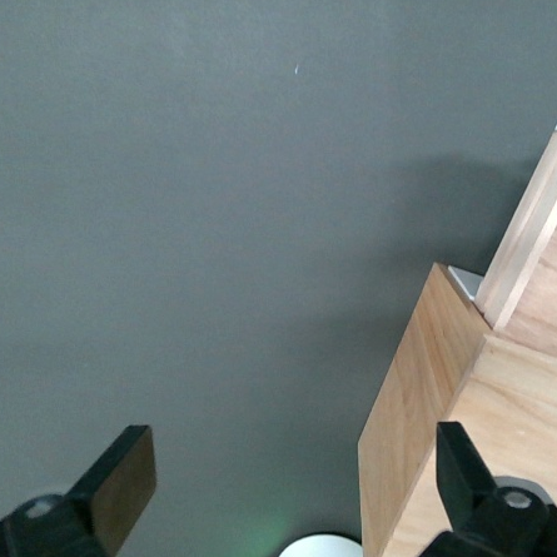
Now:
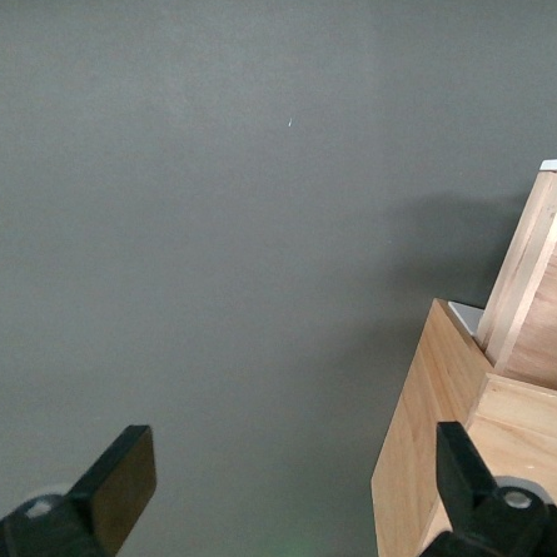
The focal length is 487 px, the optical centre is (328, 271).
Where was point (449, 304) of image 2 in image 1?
[450, 269]
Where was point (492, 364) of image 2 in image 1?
[490, 327]
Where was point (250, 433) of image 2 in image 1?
[239, 389]
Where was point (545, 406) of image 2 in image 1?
[541, 371]
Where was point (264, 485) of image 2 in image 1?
[251, 440]
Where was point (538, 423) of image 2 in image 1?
[533, 389]
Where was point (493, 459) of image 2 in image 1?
[484, 422]
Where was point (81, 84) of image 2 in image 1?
[78, 13]
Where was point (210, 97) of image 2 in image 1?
[214, 35]
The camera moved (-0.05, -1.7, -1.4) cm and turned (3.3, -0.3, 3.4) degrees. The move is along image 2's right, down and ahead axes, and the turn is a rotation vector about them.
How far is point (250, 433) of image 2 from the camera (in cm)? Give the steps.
Match in image 1: (239, 389)
Lens distortion: small
Without the rotation = (239, 389) rotated by (-3.3, 0.3, -3.4) degrees = (248, 424)
Shift in y = 424 − 433 = -9 px, too small to triangulate
Estimated depth ≈ 61.0 cm
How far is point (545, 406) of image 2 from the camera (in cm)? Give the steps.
Match in image 1: (541, 371)
Lens distortion: small
Without the rotation = (541, 371) rotated by (-3.3, 0.3, -3.4) degrees = (553, 388)
Shift in y = 388 − 406 = -18 px
Pixels from centre = 388 − 271 = 117 px
Depth = (focal length × move down − pixels from centre × move ahead) / shift = (487 × (-1.7) − 117 × (-1.4)) / (-18) = (-827.9 − (-163.8)) / (-18) = -664.1 / (-18) = 36.9 cm
